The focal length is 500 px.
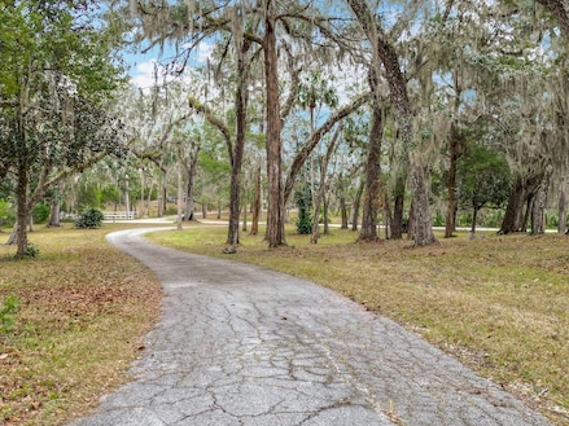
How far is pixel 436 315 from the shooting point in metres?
6.33

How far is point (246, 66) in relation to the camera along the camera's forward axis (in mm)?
16473

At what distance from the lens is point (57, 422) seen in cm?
315

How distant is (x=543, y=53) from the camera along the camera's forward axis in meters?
18.1

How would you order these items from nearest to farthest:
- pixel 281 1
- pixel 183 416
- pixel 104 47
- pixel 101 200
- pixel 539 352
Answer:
pixel 183 416 → pixel 539 352 → pixel 104 47 → pixel 281 1 → pixel 101 200

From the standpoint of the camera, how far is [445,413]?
3367mm

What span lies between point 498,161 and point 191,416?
2111 cm

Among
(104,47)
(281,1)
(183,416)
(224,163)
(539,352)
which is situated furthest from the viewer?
(224,163)

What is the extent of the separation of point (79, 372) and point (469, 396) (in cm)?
302

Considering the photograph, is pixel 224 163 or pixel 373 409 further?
pixel 224 163

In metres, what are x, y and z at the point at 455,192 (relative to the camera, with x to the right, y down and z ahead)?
(7.95, -1.02, 24.24)

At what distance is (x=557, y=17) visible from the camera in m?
10.1

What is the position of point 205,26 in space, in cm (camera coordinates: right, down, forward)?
(-240, -569, 1468)

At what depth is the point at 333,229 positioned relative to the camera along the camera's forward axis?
3738 cm

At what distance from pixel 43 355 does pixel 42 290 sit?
4631 millimetres

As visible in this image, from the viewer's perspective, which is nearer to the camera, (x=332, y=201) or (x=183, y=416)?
(x=183, y=416)

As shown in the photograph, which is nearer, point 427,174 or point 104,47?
point 104,47

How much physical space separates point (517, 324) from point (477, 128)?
1589cm

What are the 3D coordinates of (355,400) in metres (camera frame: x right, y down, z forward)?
(0.47, 1.26, 3.50)

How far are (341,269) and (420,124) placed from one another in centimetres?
620

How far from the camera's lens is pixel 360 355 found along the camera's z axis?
4.60 meters

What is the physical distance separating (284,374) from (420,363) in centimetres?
124

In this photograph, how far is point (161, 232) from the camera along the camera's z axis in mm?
31518
